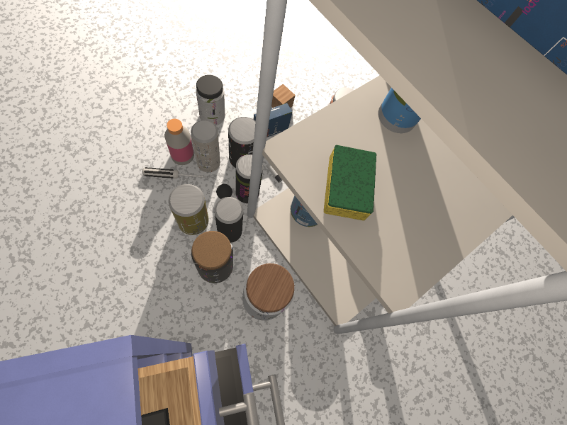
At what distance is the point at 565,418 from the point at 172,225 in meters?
0.90

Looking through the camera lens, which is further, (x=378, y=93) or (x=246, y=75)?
(x=246, y=75)

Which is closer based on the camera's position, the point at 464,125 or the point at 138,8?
the point at 464,125

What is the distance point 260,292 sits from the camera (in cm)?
60.0

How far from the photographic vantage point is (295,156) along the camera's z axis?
53.1cm

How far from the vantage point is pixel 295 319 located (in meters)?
0.73

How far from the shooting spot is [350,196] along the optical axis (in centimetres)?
48.0

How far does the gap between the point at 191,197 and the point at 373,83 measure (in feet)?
1.25

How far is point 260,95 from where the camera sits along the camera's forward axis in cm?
41.7

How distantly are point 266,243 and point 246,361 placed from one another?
363 millimetres

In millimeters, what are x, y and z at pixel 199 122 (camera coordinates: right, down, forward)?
(-167, -178, 714)

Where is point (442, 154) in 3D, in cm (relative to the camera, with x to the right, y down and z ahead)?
(25.0, -9.1, 56.6)

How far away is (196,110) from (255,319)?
51.5cm

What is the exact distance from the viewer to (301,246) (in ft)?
2.54

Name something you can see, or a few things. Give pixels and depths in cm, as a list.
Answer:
- can [206, 145]: 71.3 cm
- jar [212, 256]: 61.9 cm

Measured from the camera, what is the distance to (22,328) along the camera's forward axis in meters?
0.67

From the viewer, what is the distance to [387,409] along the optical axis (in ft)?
2.29

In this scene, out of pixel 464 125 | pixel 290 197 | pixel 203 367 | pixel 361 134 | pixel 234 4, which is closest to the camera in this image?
pixel 464 125
